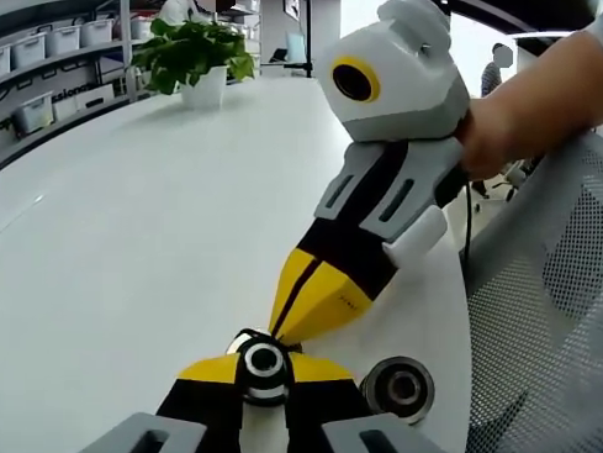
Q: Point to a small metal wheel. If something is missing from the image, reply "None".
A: (264, 363)
